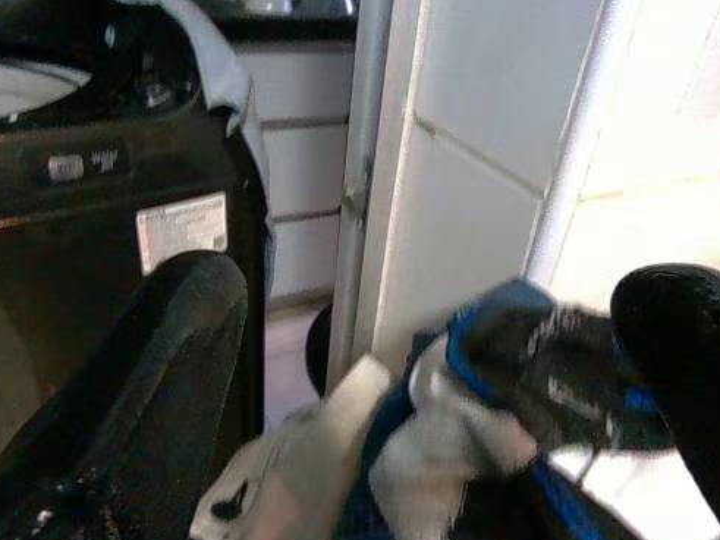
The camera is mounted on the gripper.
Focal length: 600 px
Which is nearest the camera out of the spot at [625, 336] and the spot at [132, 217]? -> spot at [625, 336]
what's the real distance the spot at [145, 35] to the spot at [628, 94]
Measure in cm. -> 32.8
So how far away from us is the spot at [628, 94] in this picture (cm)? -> 24.5
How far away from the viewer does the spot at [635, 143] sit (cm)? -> 26.5
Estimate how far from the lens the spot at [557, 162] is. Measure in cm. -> 25.2
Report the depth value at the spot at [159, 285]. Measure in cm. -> 8.6
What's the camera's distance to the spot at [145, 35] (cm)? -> 41.7
